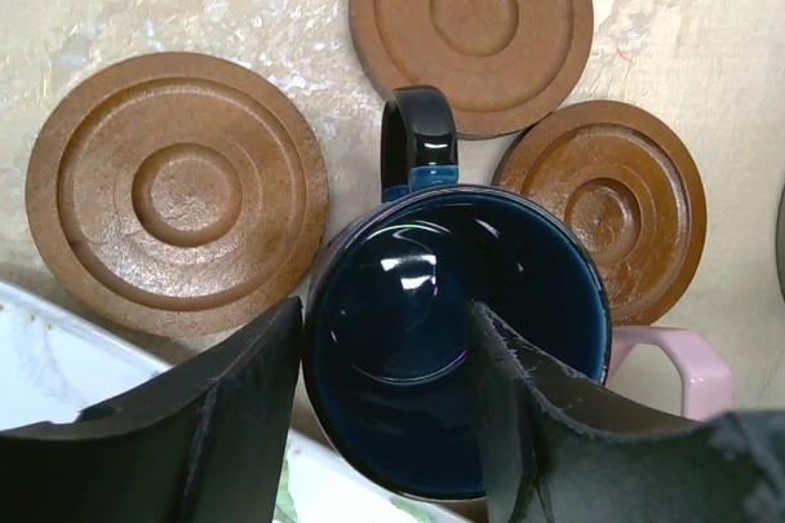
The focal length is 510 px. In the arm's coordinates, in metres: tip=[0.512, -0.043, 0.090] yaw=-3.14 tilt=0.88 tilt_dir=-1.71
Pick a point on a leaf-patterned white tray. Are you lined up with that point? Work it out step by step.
Leaf-patterned white tray: at (56, 364)
Where the gripper would land if lowered vertically: (373, 300)
Error right in the image ≈ -0.116 m
Error up in the image ≈ -0.028 m
Image right, in the arm's axes = (cos(yaw), sin(yaw)) = (cos(-3.14), sin(-3.14)) = (-1.000, -0.002)
Image up, in the arm's axes = (-sin(yaw), cos(yaw)) = (0.002, -1.000)
Move = error right * image right + error up * image up = -0.116 * (-1.000, -0.002) + (-0.028) * (0.002, -1.000) = (0.116, 0.028) m
Target = tip + move = (0.512, -0.043) + (0.116, 0.028) = (0.628, -0.015) m
Distance to move = sqrt(0.116^2 + 0.028^2) = 0.119 m
Lined up (within 0.02 m)? 0.119 >= 0.02, so no
